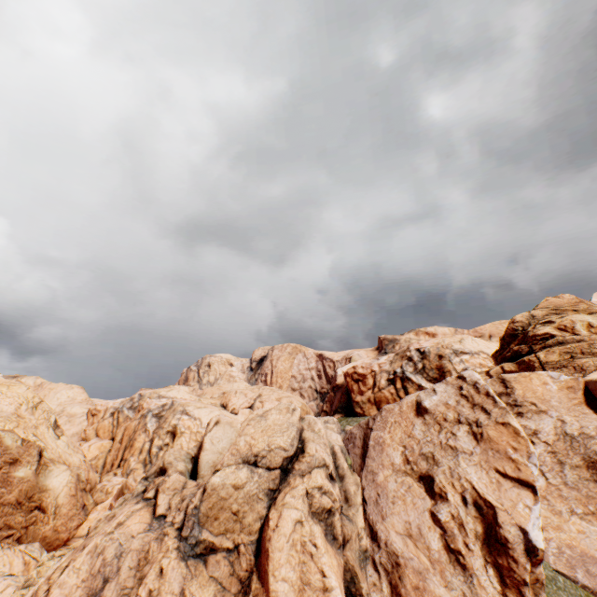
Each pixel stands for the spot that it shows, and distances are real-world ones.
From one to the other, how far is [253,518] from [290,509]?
1550 mm

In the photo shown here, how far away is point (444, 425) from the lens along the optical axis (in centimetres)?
998

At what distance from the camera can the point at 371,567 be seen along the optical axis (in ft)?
27.7

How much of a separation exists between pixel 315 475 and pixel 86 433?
247 ft

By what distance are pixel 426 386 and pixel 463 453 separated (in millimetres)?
54580

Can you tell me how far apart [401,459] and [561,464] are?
193 inches

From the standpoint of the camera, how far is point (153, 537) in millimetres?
9117

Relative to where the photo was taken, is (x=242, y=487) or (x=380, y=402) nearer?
(x=242, y=487)

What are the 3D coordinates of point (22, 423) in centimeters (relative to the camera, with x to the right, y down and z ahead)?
(-3241, 1475, 3509)

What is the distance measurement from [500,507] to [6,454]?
128ft

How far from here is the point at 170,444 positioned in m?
49.0

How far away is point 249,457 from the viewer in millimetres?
9656

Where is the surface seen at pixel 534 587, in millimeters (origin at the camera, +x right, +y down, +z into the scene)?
(5564, 6819, 7051)

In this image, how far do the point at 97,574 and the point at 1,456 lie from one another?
29.2 m

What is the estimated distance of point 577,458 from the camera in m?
9.34

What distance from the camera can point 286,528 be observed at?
305 inches

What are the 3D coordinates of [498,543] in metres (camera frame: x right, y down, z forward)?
(4.97, 6.08, 7.41)

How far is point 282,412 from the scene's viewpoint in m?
10.9

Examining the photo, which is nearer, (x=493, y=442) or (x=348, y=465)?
(x=493, y=442)

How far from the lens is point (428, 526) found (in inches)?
328

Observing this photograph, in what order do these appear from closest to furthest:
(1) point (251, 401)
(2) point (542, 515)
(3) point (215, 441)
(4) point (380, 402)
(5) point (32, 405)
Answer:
(2) point (542, 515) < (3) point (215, 441) < (5) point (32, 405) < (4) point (380, 402) < (1) point (251, 401)

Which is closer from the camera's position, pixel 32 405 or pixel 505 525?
pixel 505 525

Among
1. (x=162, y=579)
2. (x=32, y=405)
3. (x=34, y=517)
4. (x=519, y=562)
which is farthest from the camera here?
(x=32, y=405)
